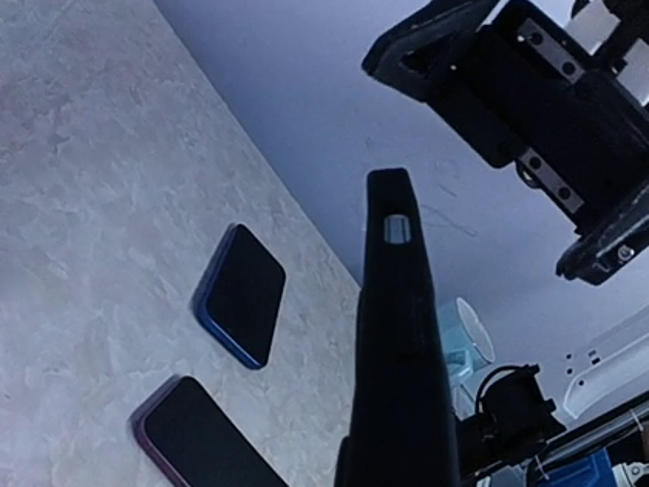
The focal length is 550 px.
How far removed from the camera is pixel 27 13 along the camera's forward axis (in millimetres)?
401

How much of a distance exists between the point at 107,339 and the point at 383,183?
0.794 ft

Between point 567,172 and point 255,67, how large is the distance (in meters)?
0.57

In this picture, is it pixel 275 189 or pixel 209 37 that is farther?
pixel 209 37

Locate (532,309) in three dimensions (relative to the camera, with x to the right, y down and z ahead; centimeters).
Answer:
(29.5, 9.5, 73.6)

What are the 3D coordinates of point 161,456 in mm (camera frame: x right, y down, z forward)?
(-95, 120, 287)

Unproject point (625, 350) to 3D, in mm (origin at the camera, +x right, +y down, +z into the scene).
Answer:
(298, 106, 479)

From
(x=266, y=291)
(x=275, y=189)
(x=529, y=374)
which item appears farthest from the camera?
(x=275, y=189)

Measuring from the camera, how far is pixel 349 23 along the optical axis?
26.62 inches

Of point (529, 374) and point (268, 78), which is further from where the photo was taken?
point (268, 78)

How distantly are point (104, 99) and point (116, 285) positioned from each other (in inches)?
7.46

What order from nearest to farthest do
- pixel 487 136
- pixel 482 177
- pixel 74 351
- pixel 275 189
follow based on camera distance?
1. pixel 487 136
2. pixel 74 351
3. pixel 275 189
4. pixel 482 177

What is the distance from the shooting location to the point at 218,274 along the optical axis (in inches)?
17.46

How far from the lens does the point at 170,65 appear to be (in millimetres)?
588

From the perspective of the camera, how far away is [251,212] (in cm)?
56.6

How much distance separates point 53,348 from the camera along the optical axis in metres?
0.28

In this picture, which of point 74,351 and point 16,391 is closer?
point 16,391

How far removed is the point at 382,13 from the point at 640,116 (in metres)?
0.53

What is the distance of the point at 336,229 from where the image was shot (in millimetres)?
766

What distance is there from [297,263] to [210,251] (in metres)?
0.14

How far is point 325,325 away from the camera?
1.854 feet

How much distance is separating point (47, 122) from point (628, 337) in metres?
0.55

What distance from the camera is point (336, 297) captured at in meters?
0.62
